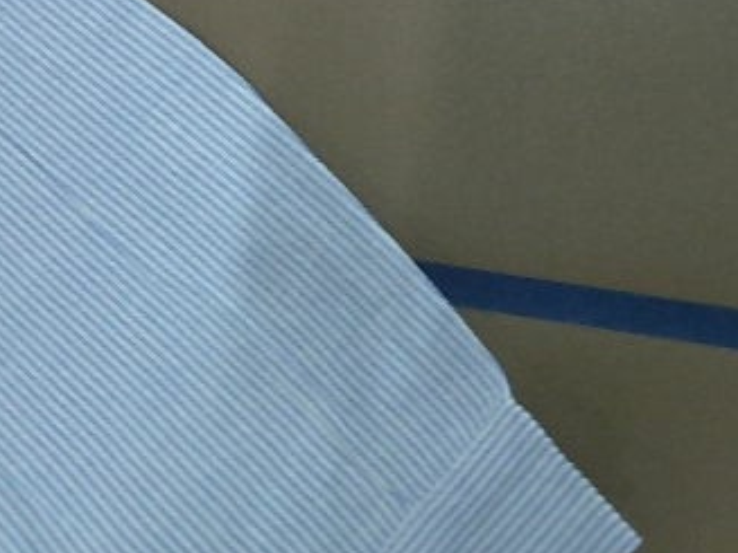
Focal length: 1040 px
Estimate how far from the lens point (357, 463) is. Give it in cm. 25.3cm.
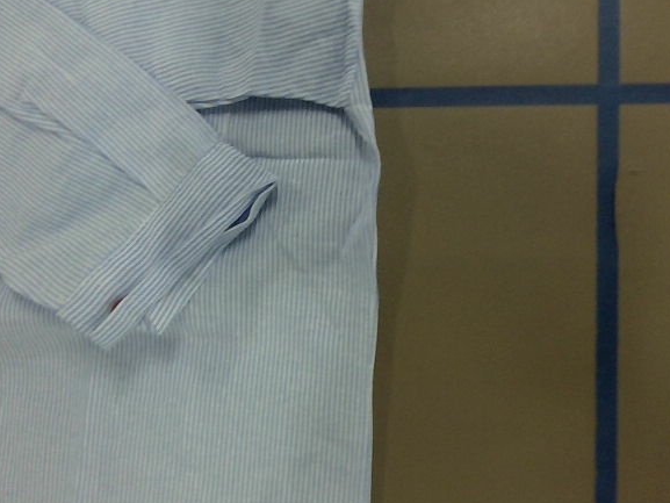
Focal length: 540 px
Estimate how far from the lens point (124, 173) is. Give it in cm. 28.0cm.
